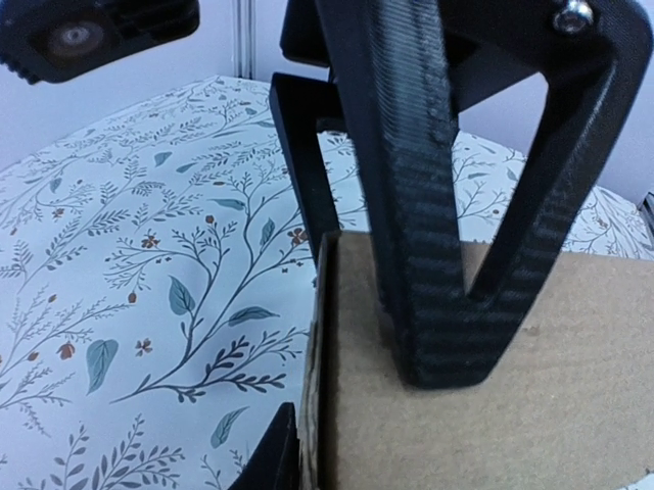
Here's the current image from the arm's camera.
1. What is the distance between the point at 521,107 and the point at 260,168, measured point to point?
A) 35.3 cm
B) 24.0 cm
A) 35.3 cm
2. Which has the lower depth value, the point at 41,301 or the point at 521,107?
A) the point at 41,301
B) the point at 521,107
A) the point at 41,301
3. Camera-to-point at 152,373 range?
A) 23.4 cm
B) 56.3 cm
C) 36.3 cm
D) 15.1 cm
D) 15.1 cm
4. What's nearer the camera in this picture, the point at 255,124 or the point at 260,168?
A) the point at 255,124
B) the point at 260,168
B) the point at 260,168
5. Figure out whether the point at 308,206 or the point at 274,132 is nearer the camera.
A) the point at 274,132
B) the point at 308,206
B) the point at 308,206
